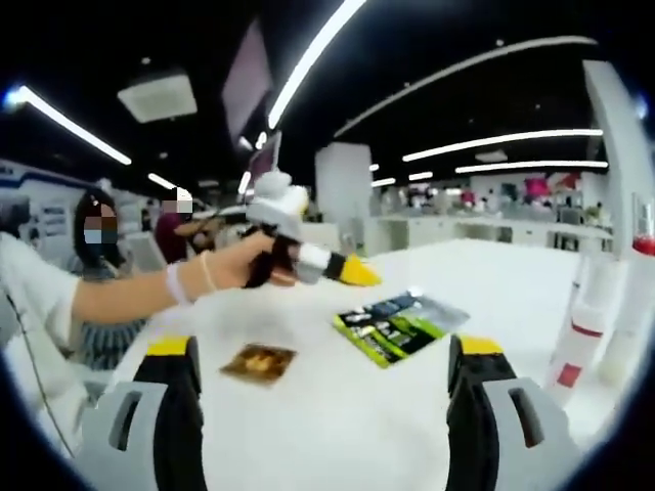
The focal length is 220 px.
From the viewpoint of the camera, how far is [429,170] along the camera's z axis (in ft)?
15.506

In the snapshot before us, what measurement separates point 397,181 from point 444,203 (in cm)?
124.6

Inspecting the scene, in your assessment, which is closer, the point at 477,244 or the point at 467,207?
the point at 477,244

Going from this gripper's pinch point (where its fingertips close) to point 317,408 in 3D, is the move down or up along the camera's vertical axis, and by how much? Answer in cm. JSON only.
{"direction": "down", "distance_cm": 7.4}

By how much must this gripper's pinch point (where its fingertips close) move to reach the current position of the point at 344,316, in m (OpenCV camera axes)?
(0.014, 0.045, 0.163)

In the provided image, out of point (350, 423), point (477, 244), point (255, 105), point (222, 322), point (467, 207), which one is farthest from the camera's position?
point (467, 207)

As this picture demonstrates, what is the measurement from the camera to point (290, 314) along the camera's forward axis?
1.027 feet

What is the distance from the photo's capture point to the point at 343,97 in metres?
2.952

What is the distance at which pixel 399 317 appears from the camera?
0.270 m

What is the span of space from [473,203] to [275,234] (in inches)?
202.75

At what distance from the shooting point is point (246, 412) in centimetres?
12.5

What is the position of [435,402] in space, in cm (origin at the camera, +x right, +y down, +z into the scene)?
(8.6, 12.5, 12.1)

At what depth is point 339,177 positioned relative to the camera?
14.502 feet

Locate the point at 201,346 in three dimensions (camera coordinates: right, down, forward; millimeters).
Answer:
(-155, 127, 216)

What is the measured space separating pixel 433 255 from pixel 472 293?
33.6 centimetres

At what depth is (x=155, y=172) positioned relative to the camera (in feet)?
12.579

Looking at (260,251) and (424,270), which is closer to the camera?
(260,251)

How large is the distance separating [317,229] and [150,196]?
14.855ft

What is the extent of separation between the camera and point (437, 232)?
2.483 m

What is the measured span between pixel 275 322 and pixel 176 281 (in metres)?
0.147

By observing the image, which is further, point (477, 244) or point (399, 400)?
point (477, 244)

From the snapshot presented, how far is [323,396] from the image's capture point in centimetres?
14.9

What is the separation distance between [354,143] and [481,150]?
3067 mm

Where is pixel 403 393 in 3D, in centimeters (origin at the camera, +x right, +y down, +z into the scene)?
(6.4, 12.3, 14.1)

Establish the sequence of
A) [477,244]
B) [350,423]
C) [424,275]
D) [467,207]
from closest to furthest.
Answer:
[350,423], [424,275], [477,244], [467,207]

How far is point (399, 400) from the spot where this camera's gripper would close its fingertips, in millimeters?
85

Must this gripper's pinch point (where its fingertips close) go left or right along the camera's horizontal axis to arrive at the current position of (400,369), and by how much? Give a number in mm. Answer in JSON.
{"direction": "right", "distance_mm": 59}
